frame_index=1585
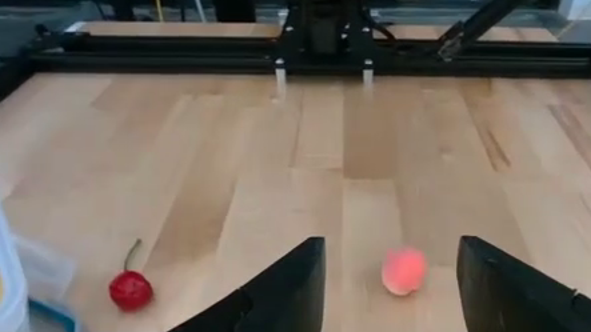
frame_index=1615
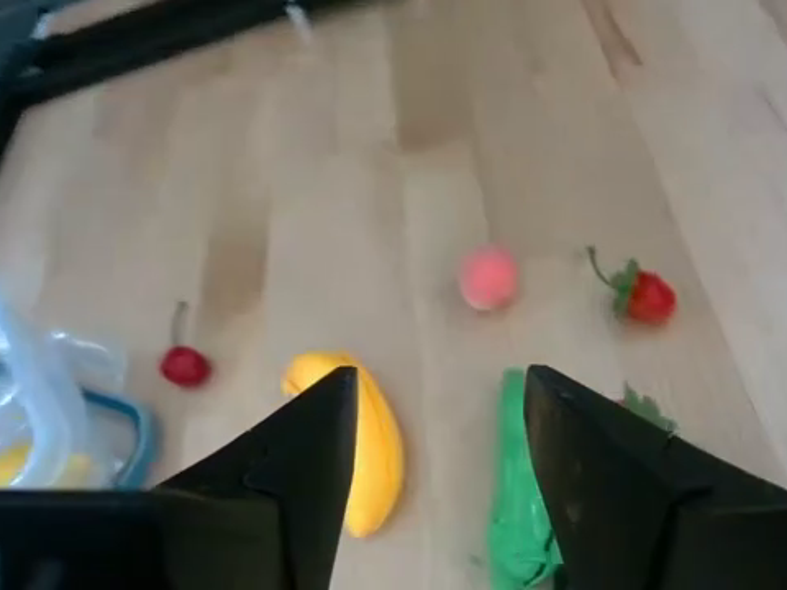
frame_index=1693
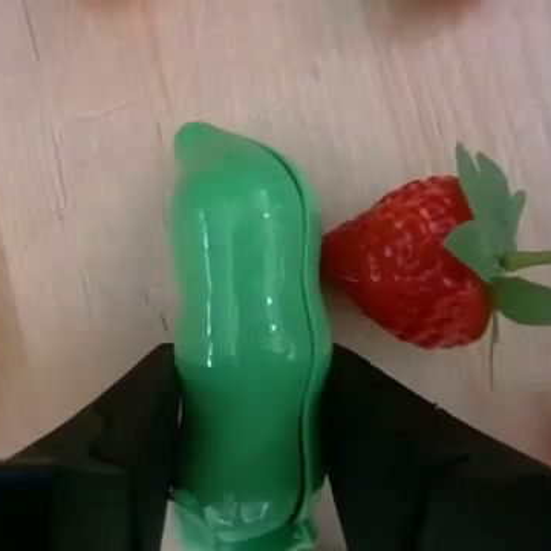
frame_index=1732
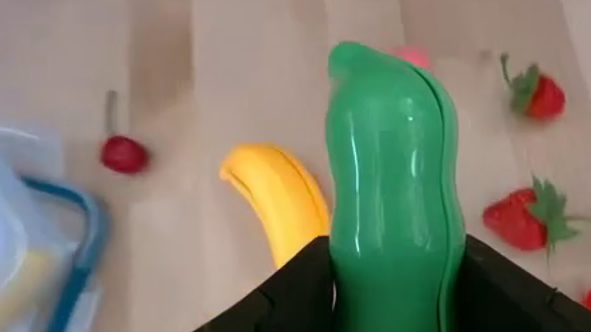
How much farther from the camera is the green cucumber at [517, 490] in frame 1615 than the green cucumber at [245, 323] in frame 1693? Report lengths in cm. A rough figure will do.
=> 13 centimeters
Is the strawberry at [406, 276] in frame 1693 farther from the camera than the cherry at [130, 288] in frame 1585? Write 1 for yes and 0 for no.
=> 0
